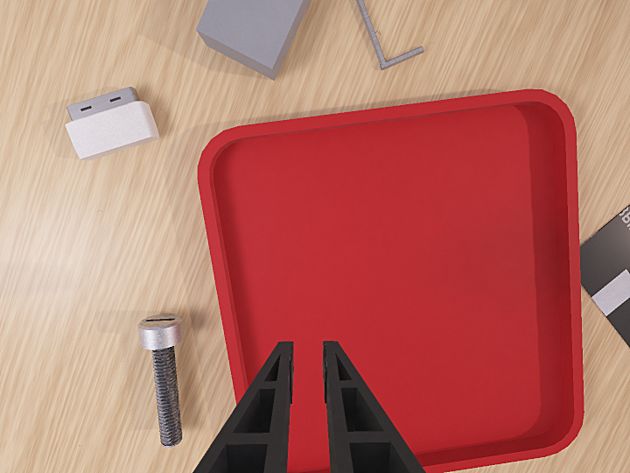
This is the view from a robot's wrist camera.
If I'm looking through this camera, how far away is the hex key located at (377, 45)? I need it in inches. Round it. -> 8 inches
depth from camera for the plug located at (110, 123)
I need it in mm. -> 193 millimeters
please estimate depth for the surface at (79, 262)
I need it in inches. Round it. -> 8 inches
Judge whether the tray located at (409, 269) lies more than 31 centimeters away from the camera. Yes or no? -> No
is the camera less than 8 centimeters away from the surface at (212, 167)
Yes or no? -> No
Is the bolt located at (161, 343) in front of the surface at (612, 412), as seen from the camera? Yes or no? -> Yes
